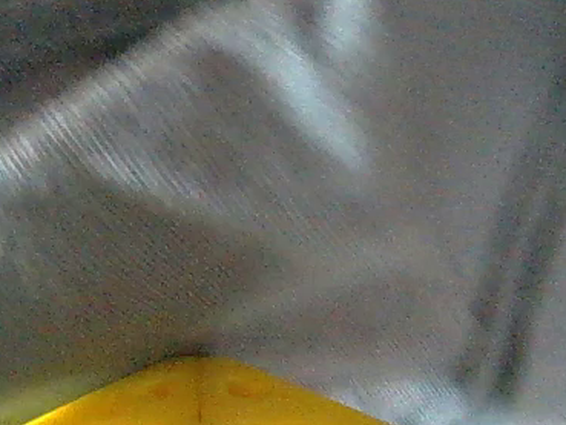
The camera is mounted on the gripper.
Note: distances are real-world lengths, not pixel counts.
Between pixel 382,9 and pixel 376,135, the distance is 1.8 centimetres.
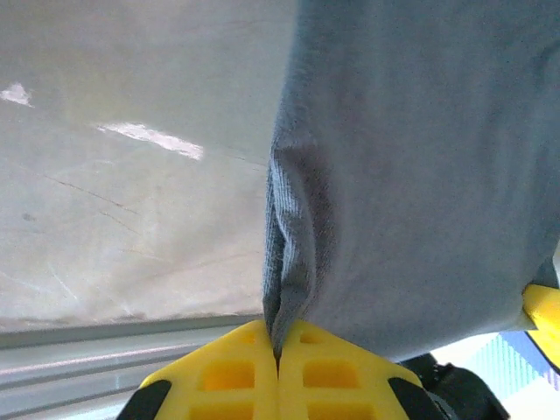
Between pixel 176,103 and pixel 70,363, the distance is 14.1 centimetres.
